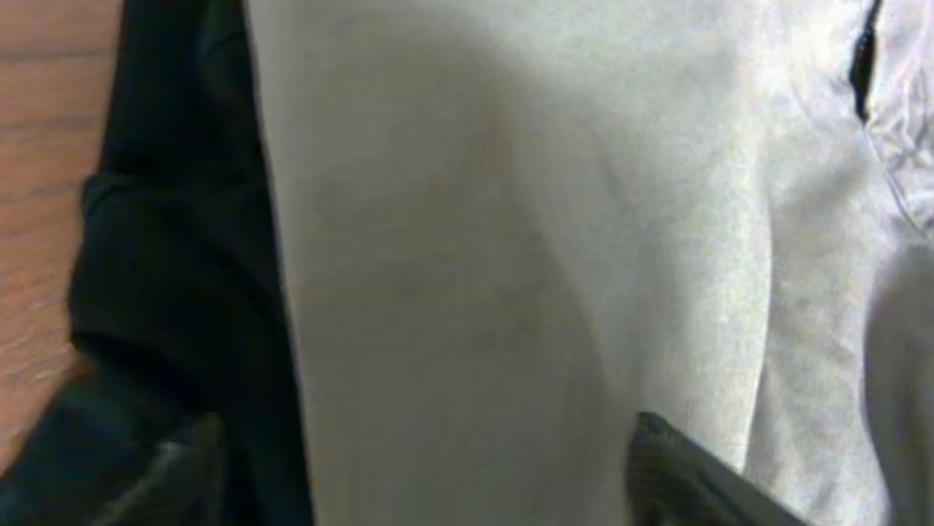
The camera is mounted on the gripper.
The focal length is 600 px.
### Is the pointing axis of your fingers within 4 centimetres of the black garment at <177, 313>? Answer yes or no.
no

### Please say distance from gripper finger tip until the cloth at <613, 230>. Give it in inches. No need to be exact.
2 inches.

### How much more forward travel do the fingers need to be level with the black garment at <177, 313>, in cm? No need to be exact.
Close to 4 centimetres.

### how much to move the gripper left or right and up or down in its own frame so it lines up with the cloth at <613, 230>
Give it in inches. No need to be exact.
It's 1 inch right and 1 inch up in the gripper's frame.

